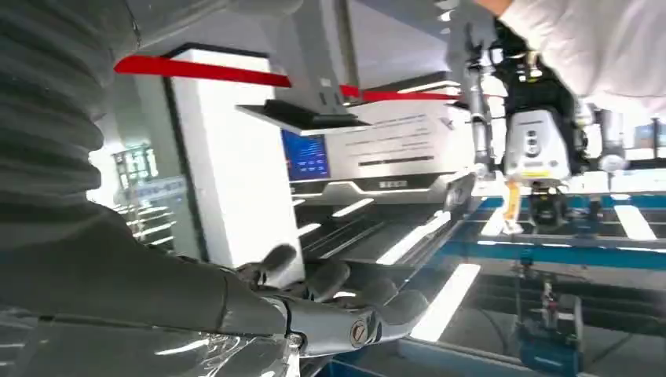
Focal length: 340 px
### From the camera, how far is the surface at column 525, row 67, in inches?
Approximately 65.7 in.

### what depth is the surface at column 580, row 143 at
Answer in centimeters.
166.8 cm from the camera.

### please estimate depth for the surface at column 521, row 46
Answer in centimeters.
About 167.1 cm.

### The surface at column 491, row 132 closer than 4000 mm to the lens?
yep

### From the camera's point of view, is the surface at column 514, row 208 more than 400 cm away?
nope

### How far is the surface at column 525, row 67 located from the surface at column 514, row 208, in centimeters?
Estimated: 71.1 cm.

